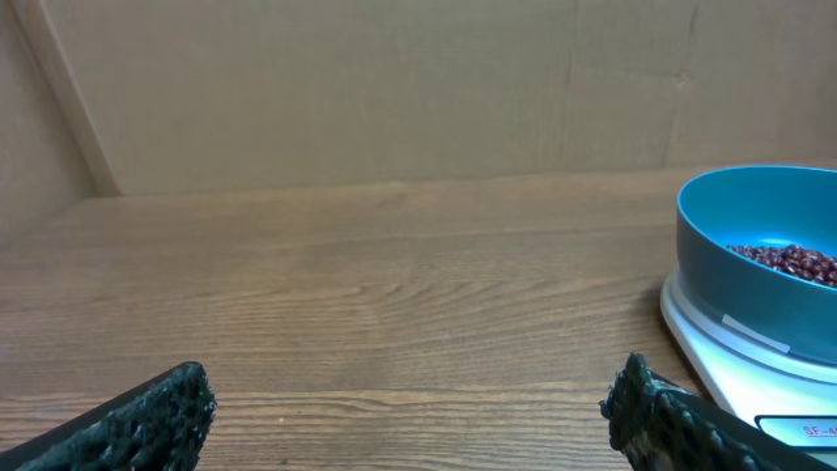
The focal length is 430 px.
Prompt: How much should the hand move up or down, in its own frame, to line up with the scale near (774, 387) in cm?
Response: 11.8 cm down

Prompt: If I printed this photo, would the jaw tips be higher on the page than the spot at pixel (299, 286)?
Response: no

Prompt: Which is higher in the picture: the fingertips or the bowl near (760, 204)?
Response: the bowl near (760, 204)

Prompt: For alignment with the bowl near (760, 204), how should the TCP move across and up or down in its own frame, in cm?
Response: 27.1 cm right; 5.2 cm down

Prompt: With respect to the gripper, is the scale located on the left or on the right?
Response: right

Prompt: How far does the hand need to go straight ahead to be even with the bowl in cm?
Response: 24.2 cm

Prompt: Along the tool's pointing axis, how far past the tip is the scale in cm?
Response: 11.5 cm

